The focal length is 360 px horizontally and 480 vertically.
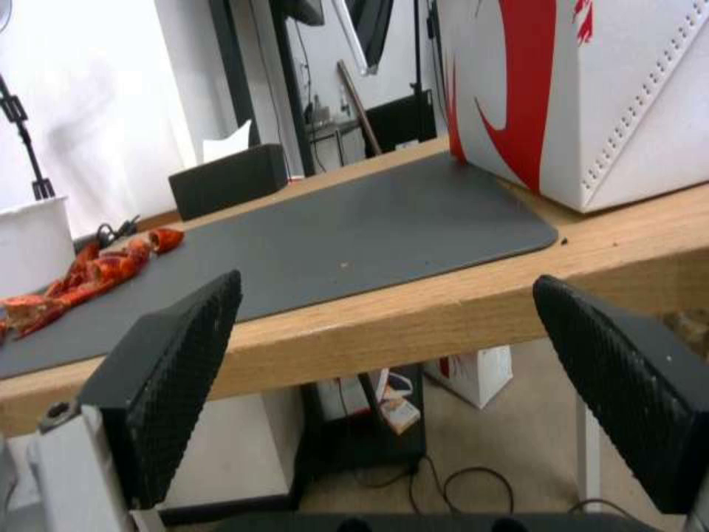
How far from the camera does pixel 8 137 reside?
89.4 cm

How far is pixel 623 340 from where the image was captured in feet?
0.280

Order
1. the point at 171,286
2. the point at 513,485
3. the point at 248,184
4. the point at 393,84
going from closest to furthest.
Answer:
the point at 171,286 → the point at 248,184 → the point at 513,485 → the point at 393,84

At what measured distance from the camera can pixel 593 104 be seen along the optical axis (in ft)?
0.586

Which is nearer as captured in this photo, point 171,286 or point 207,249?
point 171,286

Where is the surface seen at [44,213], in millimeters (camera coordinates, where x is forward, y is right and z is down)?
(508, -448, -56)

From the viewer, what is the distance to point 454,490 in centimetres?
103.2

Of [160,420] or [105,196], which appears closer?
[160,420]

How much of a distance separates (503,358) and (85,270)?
1.246m

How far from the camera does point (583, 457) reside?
33.78 inches

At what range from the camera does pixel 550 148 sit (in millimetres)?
210

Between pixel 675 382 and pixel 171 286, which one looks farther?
pixel 171 286

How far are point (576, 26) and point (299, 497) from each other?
3.955 feet

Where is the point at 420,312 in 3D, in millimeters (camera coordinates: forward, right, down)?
(168, 30, 16)

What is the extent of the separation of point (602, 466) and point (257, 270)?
1.071m

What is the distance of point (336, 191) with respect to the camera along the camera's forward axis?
0.535 metres

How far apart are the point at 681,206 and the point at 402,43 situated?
2.662m

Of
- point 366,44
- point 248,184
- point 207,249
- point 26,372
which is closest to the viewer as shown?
point 26,372

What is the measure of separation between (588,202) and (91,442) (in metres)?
0.217

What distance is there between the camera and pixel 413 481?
3.571ft

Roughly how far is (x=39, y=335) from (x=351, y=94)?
237.5 cm

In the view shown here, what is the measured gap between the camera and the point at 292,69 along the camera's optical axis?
137.8 centimetres

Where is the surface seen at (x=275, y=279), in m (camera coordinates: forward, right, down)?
(0.262, -0.060, 0.007)
